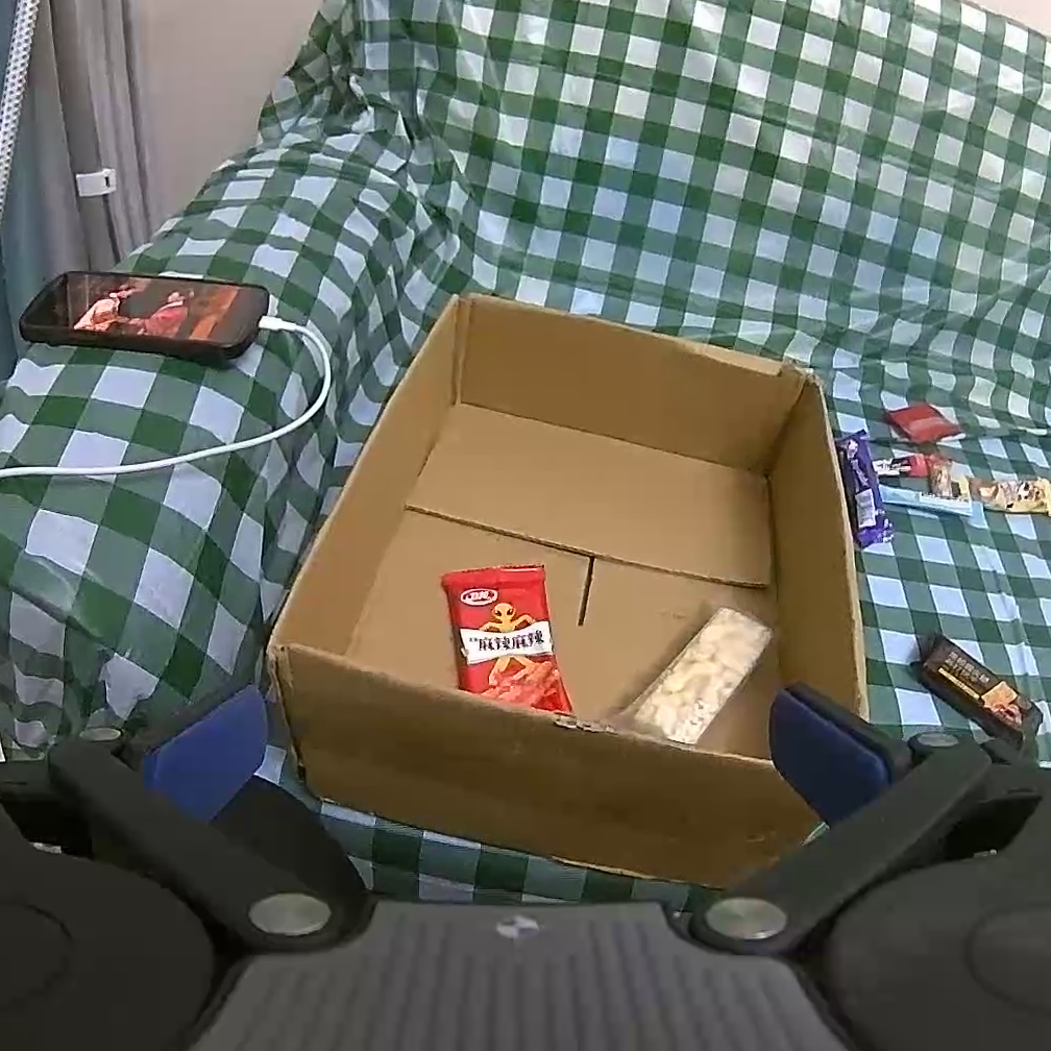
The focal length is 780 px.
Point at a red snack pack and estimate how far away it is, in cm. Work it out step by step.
Pixel: (505, 639)
Opposite edges: (456, 652), (552, 634)
Size in the image = sqrt((552 - 456)^2 + (652 - 634)^2) = 98 px
Actual size: about 5.8 cm
Depth = focal length * actual size / size in the image = 780 * 5.8 / 98 = 46.2 cm
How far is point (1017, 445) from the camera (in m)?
0.733
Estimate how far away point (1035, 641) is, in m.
0.533
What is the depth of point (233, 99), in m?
0.953
